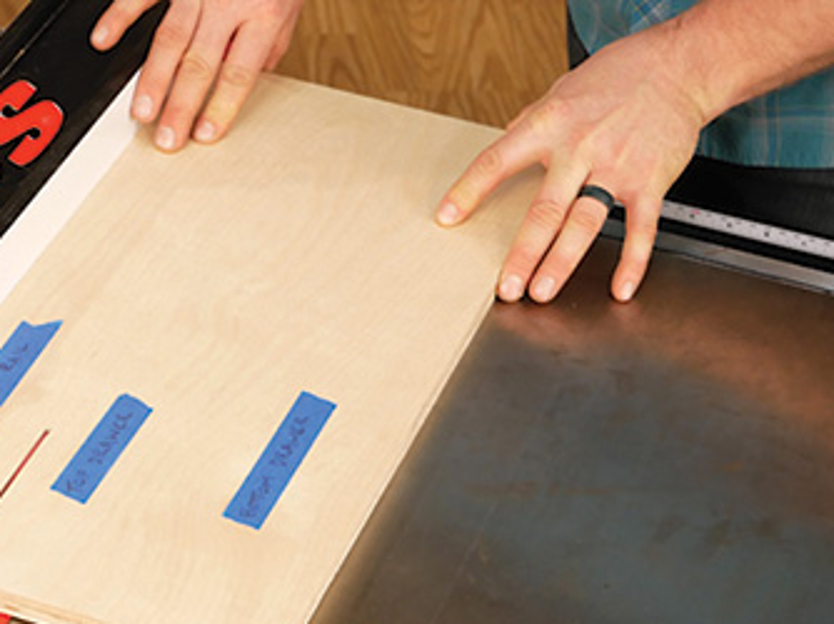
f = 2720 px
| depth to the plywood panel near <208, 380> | 1.501 m. |
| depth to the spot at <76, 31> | 1.734 m. |
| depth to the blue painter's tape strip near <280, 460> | 1.455 m. |
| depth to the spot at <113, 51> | 1.725 m. |
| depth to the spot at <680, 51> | 1.631 m. |
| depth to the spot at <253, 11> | 1.725 m. |
